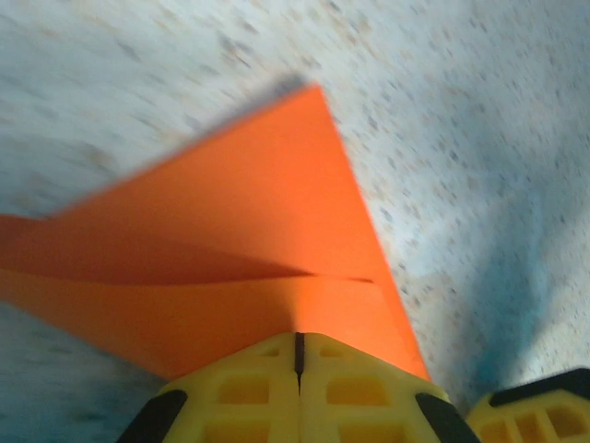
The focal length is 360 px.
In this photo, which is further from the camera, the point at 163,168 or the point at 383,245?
the point at 383,245

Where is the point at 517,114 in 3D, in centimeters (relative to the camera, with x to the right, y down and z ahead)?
(10.2, -4.9, 16.3)

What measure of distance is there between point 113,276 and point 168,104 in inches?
1.44

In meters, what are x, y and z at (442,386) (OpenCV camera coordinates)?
(0.058, 0.065, 0.139)

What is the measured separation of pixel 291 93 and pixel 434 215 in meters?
0.07

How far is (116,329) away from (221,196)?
1.36 inches

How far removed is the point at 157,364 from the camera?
0.08m

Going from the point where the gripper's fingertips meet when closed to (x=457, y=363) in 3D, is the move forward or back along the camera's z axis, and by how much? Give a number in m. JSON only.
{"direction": "forward", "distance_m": 0.052}

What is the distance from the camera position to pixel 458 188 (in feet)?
0.45

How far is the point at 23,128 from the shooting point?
0.06 metres

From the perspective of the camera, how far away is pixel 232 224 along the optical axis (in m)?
0.08

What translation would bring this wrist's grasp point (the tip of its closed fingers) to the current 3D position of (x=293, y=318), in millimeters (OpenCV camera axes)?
(-2, -8, 2)

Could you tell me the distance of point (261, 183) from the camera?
8.7cm

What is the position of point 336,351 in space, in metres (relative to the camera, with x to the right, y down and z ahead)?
(0.009, 0.029, 0.080)

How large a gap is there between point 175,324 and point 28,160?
42 mm

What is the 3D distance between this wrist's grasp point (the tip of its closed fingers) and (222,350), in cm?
2.1

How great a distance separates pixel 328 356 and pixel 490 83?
0.439ft

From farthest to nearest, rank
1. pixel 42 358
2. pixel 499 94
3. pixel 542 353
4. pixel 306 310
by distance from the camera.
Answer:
1. pixel 542 353
2. pixel 499 94
3. pixel 306 310
4. pixel 42 358

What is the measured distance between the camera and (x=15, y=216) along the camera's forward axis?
0.202 feet

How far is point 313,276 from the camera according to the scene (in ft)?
0.32

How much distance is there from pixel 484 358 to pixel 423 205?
0.270ft

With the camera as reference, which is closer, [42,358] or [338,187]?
[42,358]

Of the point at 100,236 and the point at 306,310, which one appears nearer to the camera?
the point at 100,236

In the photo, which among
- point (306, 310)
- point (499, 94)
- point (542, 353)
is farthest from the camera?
point (542, 353)

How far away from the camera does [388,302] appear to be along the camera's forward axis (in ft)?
0.39

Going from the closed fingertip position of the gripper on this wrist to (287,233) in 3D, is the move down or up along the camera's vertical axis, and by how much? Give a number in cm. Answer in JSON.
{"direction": "up", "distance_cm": 3.1}

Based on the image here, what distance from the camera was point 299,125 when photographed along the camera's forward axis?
9.3 cm
